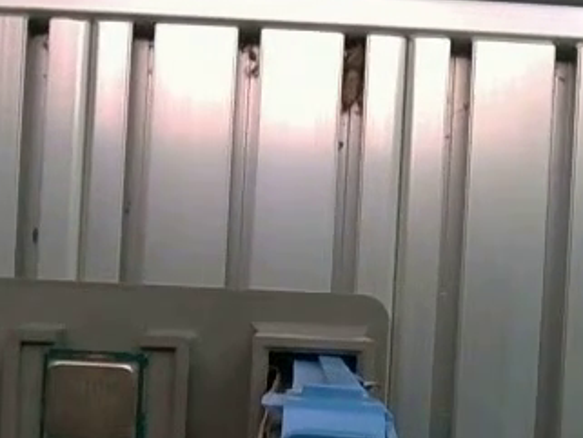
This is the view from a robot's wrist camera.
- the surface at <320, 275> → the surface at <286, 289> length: 1.4 cm
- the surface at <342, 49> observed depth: 28.1 cm
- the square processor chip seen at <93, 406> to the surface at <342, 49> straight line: 16.0 cm
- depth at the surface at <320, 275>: 27.0 cm
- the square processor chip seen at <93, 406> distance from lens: 24.6 cm
